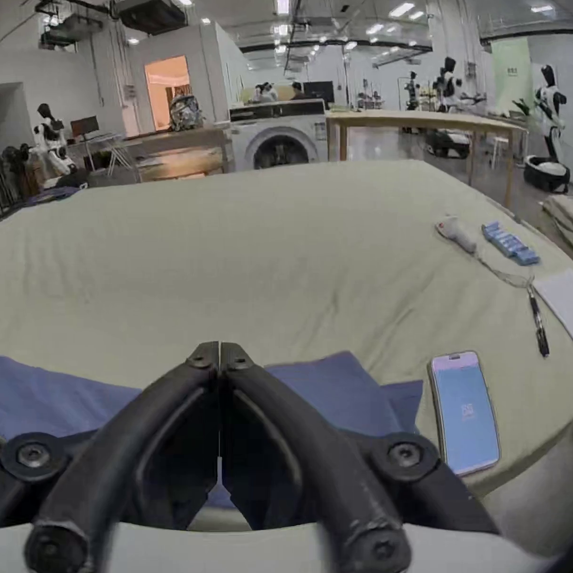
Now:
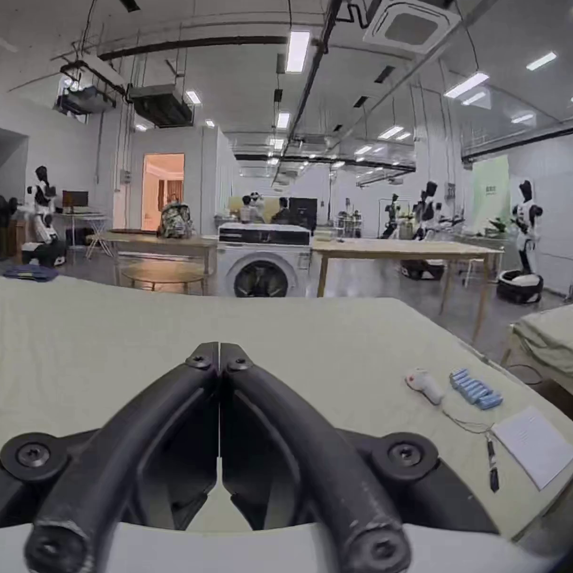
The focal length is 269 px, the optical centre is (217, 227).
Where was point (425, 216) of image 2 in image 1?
[446, 92]
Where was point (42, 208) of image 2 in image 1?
[54, 143]
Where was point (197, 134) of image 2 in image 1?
[194, 33]
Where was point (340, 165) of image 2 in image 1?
[353, 46]
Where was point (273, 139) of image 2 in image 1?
[276, 26]
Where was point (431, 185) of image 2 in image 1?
[450, 61]
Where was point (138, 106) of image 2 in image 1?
[126, 19]
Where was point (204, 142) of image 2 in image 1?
[204, 40]
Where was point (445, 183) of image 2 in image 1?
[464, 62]
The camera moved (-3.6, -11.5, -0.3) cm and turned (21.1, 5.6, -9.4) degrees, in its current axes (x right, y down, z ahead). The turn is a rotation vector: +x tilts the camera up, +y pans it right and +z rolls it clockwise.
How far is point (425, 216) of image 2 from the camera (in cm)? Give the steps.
In image 1: (446, 92)
Lens distortion: too large to triangulate
Depth ≈ 348.0 cm
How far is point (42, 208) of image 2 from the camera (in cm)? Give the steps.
In image 1: (54, 143)
Lens distortion: too large to triangulate
Depth ≈ 359.7 cm
